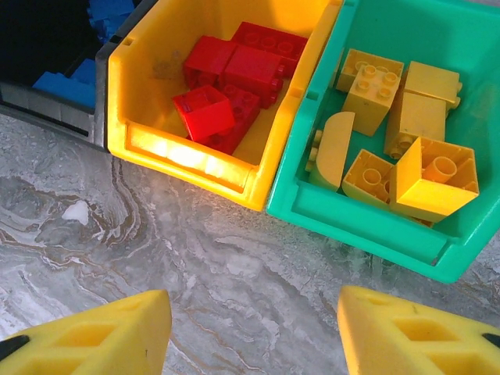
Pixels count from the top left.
Prompt: Across and up/down, how far is the orange-yellow bin at [144, 118] from where the TCP is pointing? (Unit: inches) Roughly is fine. Don't use digits.
Response: Three inches to the left / one inch up.

Prompt: How far off is the green bin at [367, 215] from the hand's fingertips? (Unit: inches) Roughly is fine. Don't use digits.
Response: Four inches.

Prompt: How much does the wrist need to advance for the fingertips to be even with the orange-yellow bin at [144, 118]? (Unit: inches) Roughly is fine. Don't use digits.
Response: Six inches.

